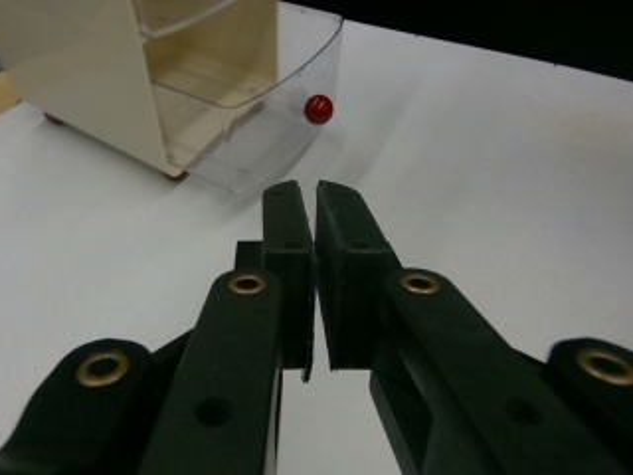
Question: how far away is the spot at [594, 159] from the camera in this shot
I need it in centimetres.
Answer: 32.0 cm.

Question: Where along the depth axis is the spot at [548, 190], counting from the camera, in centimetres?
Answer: 29.7 cm.

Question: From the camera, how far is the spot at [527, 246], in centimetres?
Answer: 26.5 cm.

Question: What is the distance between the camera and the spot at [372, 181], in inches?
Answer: 11.5 in.

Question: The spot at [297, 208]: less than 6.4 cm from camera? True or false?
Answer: False.

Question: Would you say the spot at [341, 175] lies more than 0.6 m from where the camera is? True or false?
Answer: False.

